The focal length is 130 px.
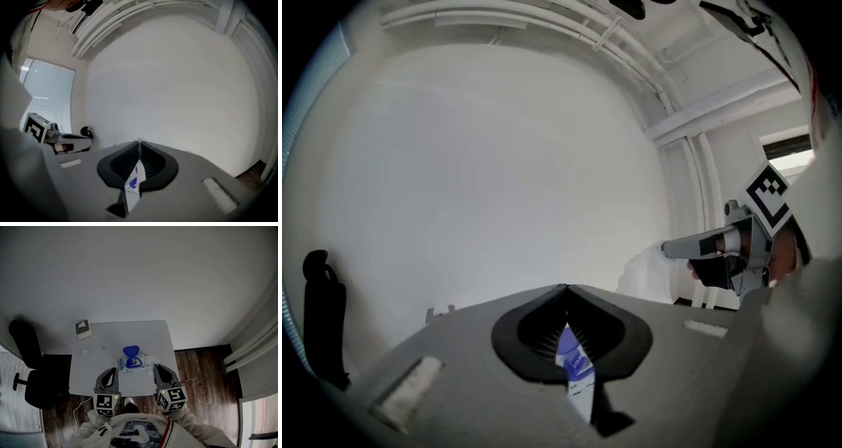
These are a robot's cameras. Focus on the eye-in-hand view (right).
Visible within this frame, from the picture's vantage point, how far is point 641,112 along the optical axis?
47.26 inches

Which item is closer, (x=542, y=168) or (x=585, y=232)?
(x=542, y=168)

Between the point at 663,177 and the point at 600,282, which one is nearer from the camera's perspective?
the point at 600,282

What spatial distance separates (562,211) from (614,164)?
51.8 centimetres

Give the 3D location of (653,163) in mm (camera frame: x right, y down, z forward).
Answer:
(890, -584, 1100)

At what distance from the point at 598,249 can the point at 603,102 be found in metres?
1.197

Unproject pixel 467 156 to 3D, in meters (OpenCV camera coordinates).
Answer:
(-0.399, -0.275, 0.447)

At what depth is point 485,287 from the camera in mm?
450

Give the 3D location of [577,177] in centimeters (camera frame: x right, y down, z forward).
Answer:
(7.2, -23.6, 67.3)

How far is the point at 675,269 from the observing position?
1.170 m

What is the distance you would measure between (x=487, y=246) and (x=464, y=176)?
11.85 inches

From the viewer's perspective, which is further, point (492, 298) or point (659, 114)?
point (659, 114)

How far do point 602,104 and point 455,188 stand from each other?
47.46 inches

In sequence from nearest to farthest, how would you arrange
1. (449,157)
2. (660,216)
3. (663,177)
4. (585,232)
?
(449,157), (585,232), (660,216), (663,177)

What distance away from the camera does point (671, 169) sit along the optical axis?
50.71 inches

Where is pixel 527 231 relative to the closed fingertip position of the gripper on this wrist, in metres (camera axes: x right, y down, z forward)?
(-0.160, -0.013, 0.431)

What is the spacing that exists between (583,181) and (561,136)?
279mm

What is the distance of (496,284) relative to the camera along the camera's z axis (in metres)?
0.467

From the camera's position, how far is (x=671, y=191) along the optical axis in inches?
49.04

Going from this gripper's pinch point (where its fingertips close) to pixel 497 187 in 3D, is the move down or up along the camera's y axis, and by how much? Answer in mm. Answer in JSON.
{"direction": "up", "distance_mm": 194}

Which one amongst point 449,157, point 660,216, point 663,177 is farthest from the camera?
point 663,177

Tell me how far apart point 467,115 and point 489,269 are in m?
0.710

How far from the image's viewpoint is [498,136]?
505mm

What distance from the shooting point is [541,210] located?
0.574 metres

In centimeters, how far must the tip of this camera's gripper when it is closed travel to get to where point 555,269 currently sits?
50.2

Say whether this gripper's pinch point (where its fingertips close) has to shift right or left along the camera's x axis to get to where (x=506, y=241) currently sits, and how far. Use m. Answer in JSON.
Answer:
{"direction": "left", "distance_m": 0.237}

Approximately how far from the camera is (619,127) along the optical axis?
0.906m
